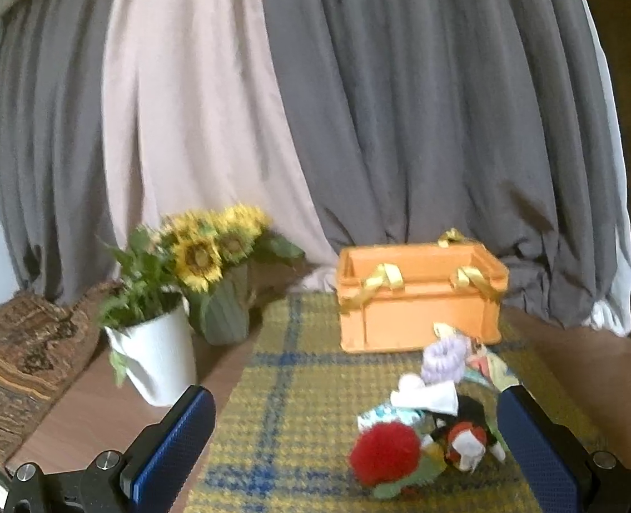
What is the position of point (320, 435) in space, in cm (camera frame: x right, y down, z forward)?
(0.2, 22.6, 39.2)

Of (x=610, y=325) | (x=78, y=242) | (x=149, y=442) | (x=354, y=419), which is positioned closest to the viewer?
(x=149, y=442)

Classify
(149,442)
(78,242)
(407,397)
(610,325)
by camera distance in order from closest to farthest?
(149,442) < (407,397) < (610,325) < (78,242)

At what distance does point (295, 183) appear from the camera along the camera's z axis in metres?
0.774

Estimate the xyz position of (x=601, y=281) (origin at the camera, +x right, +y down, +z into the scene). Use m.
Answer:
(0.555, 0.035, 0.497)

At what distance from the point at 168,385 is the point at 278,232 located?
0.407 meters

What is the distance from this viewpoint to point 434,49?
0.543 m

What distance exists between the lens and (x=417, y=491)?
286mm

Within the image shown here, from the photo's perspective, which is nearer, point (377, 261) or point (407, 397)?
point (407, 397)

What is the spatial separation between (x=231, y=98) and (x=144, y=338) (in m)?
0.506

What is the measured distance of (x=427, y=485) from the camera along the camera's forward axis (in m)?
0.291

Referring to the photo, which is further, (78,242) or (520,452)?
(78,242)

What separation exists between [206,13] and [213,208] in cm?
46.8

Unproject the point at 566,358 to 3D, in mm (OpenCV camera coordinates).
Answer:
(432, 169, 455)

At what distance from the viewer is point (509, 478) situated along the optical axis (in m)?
0.269

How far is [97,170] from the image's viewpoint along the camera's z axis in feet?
2.466

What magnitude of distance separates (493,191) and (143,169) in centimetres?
78.0

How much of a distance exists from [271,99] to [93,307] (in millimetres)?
643

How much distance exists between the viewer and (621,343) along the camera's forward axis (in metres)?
0.452

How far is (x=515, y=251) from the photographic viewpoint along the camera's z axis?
68.4cm

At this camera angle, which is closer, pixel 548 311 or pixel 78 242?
pixel 548 311

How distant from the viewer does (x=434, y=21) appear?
20.63 inches

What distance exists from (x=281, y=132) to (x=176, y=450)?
2.427 ft
